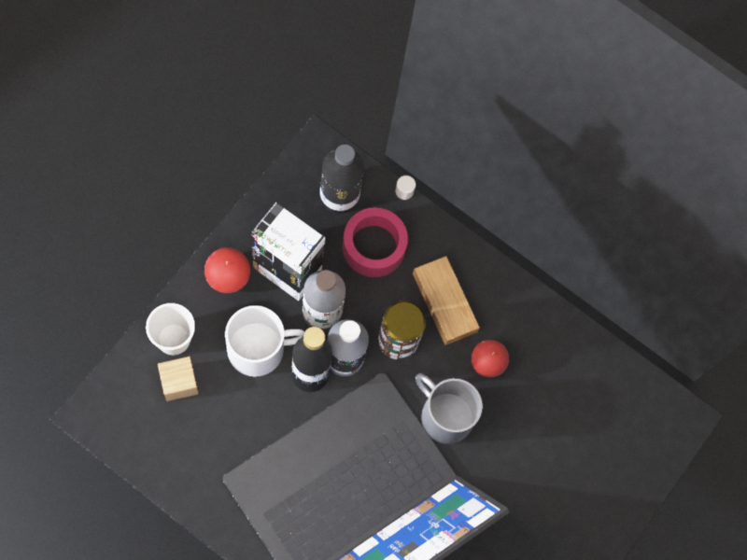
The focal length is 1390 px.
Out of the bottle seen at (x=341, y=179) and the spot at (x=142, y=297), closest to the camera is the bottle seen at (x=341, y=179).
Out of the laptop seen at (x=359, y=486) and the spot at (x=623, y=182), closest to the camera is the laptop seen at (x=359, y=486).
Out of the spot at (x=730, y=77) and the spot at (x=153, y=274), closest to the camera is the spot at (x=730, y=77).
